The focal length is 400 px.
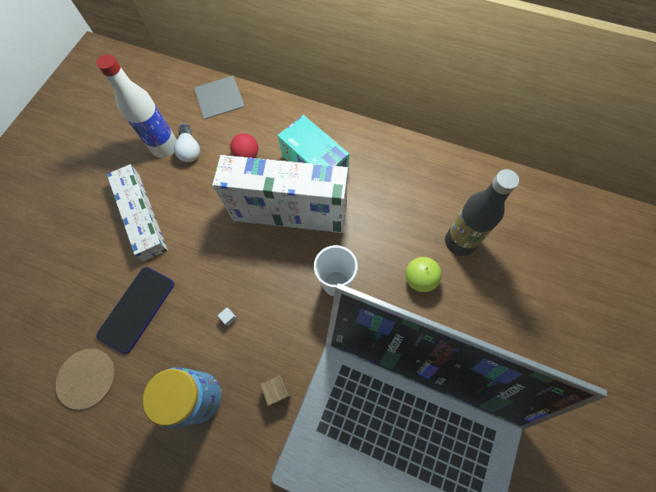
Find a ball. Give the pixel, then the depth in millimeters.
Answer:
[243,146], 795 millimeters

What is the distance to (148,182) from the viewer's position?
0.833 m

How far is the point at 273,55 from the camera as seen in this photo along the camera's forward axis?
3.584ft

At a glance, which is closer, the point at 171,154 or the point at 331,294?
the point at 331,294

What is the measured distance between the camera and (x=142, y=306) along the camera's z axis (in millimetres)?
730

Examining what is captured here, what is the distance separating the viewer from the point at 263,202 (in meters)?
0.699

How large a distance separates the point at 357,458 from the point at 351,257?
1.033 ft

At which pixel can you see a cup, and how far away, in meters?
(335,267), 0.729 meters

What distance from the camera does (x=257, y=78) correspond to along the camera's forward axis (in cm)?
120.6

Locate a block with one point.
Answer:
[227, 316]

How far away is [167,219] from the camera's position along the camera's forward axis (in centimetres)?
80.1

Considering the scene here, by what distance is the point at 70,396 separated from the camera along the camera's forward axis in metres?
0.681

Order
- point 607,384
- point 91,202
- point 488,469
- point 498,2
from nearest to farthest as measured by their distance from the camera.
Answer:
point 488,469, point 607,384, point 498,2, point 91,202

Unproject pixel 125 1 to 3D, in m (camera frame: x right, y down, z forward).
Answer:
(-1.062, -1.281, 2.101)

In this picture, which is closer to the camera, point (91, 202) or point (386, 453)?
point (386, 453)

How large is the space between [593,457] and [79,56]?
4.348ft

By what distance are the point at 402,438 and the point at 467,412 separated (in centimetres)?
11.5

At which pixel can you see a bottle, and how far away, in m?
[138, 109], 0.722 m

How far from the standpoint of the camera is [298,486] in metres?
0.616

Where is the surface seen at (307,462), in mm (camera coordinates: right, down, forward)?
(-33, 338, 628)

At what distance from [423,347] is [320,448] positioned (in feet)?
0.805
